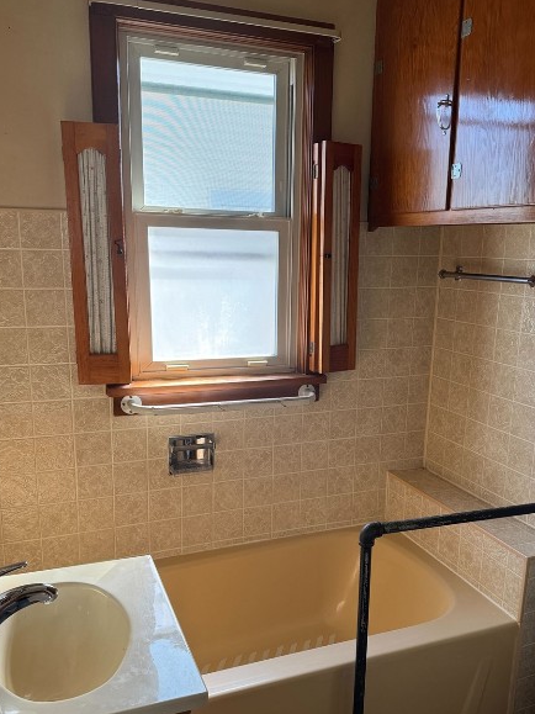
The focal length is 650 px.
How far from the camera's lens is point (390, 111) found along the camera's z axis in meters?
2.32

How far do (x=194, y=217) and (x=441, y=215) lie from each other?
32.7 inches

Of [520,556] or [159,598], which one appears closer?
[159,598]

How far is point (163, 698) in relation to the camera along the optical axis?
1.07 m

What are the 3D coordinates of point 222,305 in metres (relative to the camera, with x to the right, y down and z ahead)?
(-0.16, -0.18, 2.37)

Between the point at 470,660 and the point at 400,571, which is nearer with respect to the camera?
the point at 470,660

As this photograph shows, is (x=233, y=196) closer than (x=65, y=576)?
No

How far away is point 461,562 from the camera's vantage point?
2.25m

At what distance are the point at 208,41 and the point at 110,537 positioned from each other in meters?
1.70

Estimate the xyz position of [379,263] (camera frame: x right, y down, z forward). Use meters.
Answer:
(0.43, -0.36, 2.53)

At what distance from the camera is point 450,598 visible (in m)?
2.13

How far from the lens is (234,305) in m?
2.39

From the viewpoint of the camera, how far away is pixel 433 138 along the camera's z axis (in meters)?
2.08

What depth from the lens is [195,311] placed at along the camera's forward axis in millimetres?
2336

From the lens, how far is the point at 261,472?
2462mm

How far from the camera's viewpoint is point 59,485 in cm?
220

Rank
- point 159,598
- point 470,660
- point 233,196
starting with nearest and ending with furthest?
point 159,598 → point 470,660 → point 233,196

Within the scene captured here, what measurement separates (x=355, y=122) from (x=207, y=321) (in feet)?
2.95

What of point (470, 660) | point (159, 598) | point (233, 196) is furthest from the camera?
point (233, 196)

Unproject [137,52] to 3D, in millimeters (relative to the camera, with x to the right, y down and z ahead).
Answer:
(-411, -965, 2168)

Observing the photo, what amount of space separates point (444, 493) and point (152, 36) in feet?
6.21

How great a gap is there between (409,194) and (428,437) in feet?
3.41

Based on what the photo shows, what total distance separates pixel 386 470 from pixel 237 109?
4.93 ft
